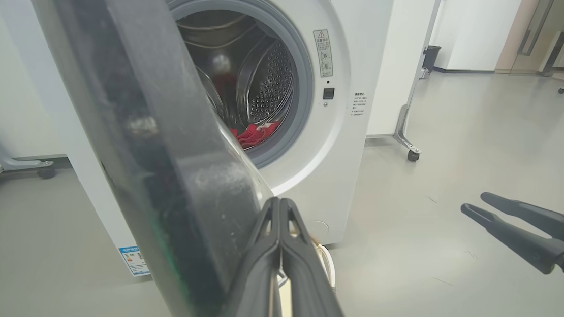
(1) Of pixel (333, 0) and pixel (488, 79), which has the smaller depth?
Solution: pixel (333, 0)
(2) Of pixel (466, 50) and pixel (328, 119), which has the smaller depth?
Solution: pixel (328, 119)
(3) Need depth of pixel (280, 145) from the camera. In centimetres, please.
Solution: 49.0
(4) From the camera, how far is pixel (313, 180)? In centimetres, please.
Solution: 53.4
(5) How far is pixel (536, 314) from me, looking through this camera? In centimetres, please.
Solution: 54.6
